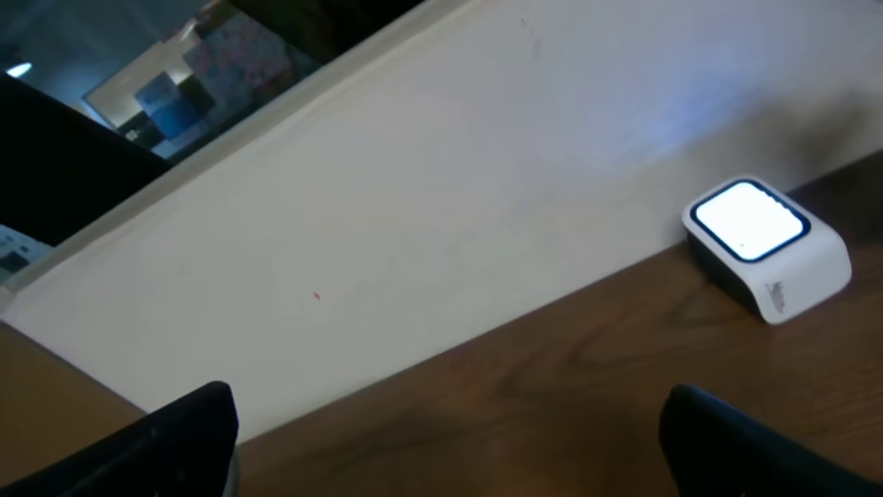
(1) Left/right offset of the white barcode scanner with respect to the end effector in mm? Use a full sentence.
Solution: Seen from the wrist camera, the white barcode scanner is offset from the fingertips by 292 mm to the right.
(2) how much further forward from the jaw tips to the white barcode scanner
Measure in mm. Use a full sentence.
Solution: Projected onto the approach axis, the distance from the fingertips to the white barcode scanner comes to 289 mm.
